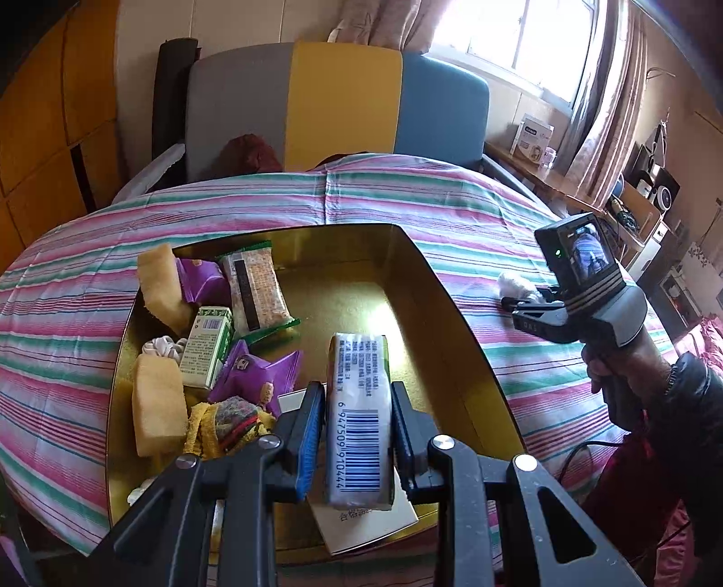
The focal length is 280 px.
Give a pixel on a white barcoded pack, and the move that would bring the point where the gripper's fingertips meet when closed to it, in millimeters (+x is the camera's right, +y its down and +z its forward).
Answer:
(359, 420), offset (2, 3, -36)

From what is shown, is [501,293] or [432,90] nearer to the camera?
[501,293]

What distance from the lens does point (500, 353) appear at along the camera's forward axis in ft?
0.890

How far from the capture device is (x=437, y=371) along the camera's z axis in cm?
24.4

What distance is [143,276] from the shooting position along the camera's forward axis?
7.68 inches

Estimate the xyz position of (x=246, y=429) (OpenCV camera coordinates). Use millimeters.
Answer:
(-61, 64, 139)

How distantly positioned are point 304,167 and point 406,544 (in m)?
1.019

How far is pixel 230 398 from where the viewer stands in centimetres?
16.7

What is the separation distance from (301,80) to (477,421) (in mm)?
1017

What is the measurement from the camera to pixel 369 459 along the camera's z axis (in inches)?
3.39

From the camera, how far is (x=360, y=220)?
397 mm

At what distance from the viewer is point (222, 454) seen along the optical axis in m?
0.135

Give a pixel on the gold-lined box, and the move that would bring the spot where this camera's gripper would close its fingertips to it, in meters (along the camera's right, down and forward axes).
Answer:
(452, 325), offset (0.084, -0.026, 0.098)

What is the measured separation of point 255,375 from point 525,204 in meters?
0.671

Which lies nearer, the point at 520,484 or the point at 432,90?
the point at 520,484

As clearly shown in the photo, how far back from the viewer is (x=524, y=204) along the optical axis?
0.538 metres

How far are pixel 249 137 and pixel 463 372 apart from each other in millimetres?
947

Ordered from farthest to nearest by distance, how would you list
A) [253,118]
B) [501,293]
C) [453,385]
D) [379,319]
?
[253,118] → [501,293] → [379,319] → [453,385]

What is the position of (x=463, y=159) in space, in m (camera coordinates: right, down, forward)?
(0.419, -0.606, 0.899)
